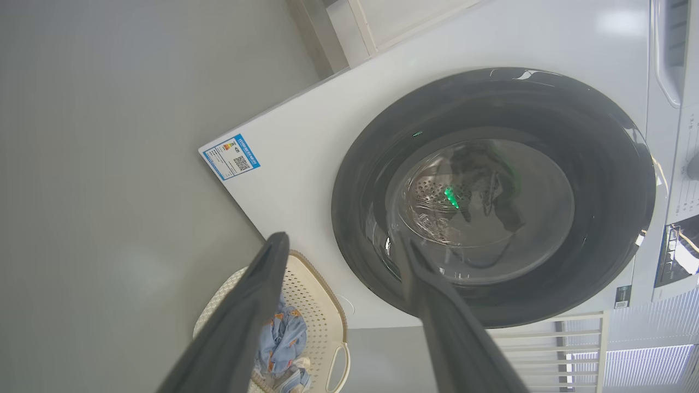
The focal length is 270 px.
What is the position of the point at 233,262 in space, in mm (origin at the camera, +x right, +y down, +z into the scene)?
(-225, 143, 533)

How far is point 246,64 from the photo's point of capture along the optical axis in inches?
28.53

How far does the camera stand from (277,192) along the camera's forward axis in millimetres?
509

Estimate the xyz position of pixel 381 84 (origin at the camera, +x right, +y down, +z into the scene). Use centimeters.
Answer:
(4.6, -14.5, 36.6)

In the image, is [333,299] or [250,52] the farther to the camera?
[250,52]

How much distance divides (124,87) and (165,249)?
27.4cm

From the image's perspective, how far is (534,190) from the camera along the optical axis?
42.9 centimetres

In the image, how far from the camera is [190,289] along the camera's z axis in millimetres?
444

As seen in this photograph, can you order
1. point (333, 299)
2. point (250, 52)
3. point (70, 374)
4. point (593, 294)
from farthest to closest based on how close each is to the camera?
point (250, 52), point (333, 299), point (593, 294), point (70, 374)

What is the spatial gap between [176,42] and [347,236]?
0.52m

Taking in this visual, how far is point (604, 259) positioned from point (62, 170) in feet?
2.56

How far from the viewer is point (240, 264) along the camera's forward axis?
0.55 meters

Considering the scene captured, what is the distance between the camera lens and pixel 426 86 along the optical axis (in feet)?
1.09

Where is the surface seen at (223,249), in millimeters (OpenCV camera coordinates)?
(-240, 114, 520)

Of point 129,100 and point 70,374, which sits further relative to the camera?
point 129,100

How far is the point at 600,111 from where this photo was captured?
30.4cm

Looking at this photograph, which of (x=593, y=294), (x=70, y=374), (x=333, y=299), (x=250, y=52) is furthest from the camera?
(x=250, y=52)

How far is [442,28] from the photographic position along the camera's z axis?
317mm

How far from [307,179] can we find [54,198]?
0.33 meters

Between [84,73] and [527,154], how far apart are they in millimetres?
665

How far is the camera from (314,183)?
0.48m
